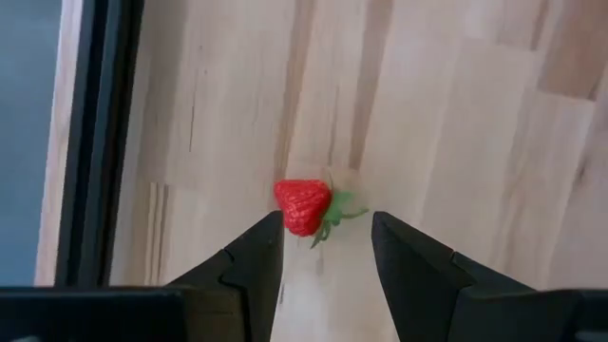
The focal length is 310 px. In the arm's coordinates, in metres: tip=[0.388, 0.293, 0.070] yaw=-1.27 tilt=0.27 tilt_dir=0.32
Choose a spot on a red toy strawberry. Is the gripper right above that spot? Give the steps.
Red toy strawberry: pixel (311, 203)
Spot straight below the gripper: (326, 202)
Offset right in the image ≈ -0.009 m
Offset up in the image ≈ 0.000 m
Image right, in the arm's axes = (cos(yaw), sin(yaw)) = (cos(-1.27), sin(-1.27)) = (0.296, -0.955)
Image up, in the arm's axes = (-sin(yaw), cos(yaw)) = (0.955, 0.296)
Move = offset right × image right + offset up × image up = -0.009 × (0.296, -0.955) + 0.000 × (0.955, 0.296) = (-0.003, 0.009) m
Goal = tip + move = (0.388, 0.293) + (-0.003, 0.009) = (0.385, 0.302) m
Distance to move = √((-0.003)² + 0.009²) = 0.009 m
Lined up (within 0.02 m)? 0.009 < 0.02, so yes
